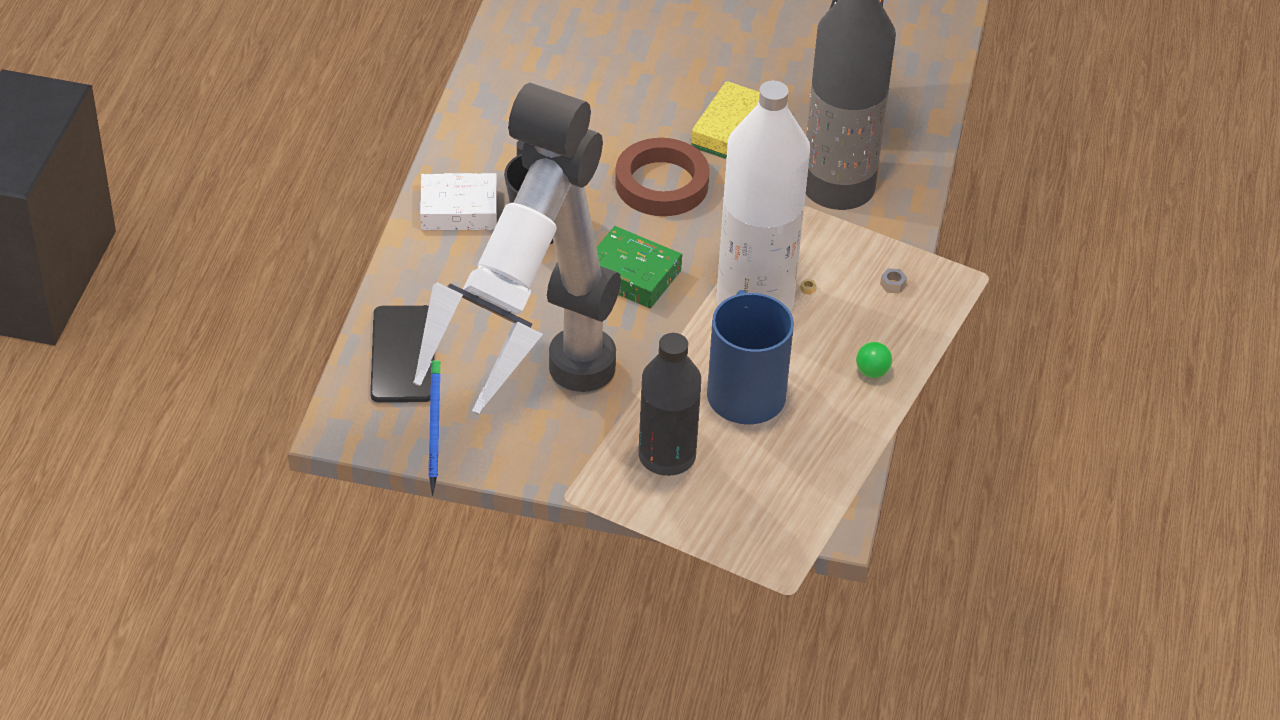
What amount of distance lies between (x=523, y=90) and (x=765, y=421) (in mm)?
527

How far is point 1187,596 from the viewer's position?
3.652m

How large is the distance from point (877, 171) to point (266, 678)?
113.5 cm

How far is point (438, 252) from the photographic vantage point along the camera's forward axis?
9.671 ft

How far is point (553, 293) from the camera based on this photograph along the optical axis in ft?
8.930

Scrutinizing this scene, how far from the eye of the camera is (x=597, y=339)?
2774 millimetres

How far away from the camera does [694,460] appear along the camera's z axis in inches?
107.89

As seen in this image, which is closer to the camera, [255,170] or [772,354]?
[772,354]

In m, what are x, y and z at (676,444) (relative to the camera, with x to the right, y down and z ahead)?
(0.038, 0.088, 2.693)

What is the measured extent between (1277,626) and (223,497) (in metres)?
1.511

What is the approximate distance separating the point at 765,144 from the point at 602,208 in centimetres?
35.4

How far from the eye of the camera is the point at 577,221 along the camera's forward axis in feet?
8.485

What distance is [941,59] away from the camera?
3.208 m

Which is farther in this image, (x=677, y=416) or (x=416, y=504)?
(x=416, y=504)

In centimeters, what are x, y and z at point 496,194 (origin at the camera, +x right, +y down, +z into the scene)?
(-16.6, -19.2, 298.3)

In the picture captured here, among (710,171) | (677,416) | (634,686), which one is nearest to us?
(677,416)

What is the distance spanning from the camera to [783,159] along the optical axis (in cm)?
270.9

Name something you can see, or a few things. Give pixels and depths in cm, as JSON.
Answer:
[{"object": "box", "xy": [639, 265], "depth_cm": 290.3}]
